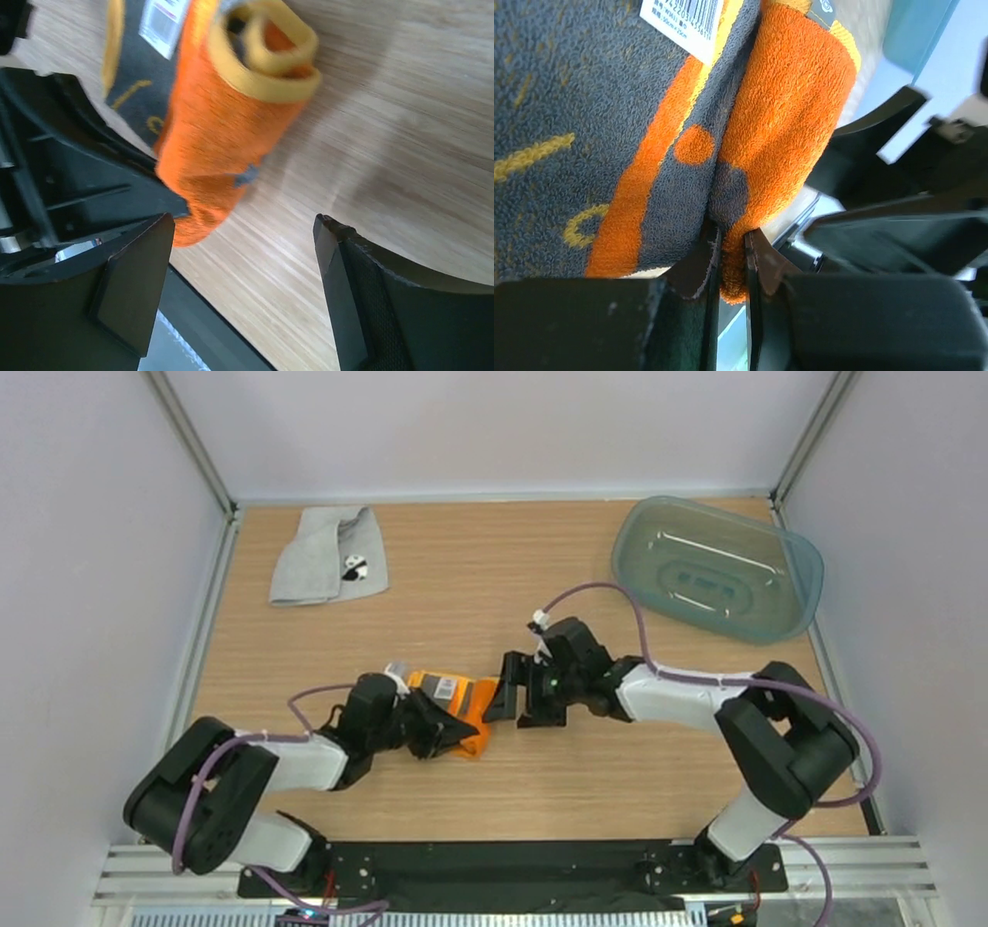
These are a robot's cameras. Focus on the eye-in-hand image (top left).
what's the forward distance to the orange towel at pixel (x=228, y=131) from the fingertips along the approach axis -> about 18 mm
